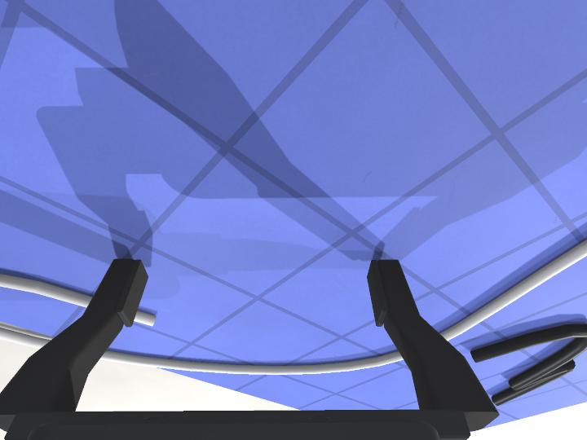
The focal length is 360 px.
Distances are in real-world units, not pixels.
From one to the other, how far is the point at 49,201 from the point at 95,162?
0.076 ft

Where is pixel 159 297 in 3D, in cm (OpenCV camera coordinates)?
(-5.3, 3.0, 14.2)

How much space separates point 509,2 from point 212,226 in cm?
9.4

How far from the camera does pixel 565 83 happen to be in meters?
0.084

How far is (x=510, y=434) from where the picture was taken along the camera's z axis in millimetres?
291

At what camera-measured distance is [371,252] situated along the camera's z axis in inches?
4.94

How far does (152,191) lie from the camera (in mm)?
104

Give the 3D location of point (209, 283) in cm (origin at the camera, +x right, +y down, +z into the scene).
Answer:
(-3.2, 2.4, 13.6)

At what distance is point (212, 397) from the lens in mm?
219

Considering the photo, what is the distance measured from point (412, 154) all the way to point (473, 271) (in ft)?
0.208

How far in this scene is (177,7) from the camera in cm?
7.2

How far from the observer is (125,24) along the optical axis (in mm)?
74

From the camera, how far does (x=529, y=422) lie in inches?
10.60

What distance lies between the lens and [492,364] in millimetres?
193

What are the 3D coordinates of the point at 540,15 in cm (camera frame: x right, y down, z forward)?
(5.1, -4.2, 7.4)
